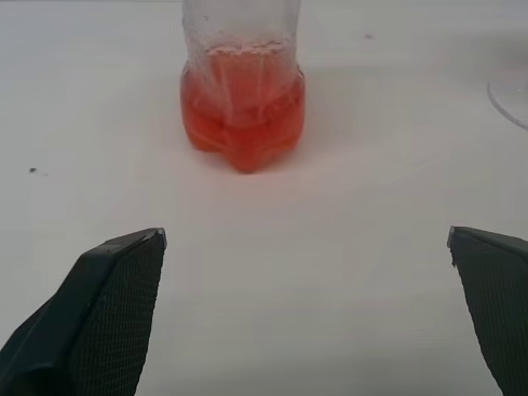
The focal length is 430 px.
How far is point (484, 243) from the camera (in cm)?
8.7
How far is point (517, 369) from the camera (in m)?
0.07
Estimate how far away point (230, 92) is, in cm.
17.1
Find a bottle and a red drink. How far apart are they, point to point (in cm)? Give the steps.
Bottle: pixel (243, 78), depth ≈ 16.7 cm
Red drink: pixel (243, 105), depth ≈ 17.4 cm
Gap in the image plane ≈ 0.9 cm
Depth gap = 17.4 - 16.7 = 0.7 cm
Total distance = √(gap in the image plane² + depth gap²) = √(0.9² + 0.7²) = 1.1 cm
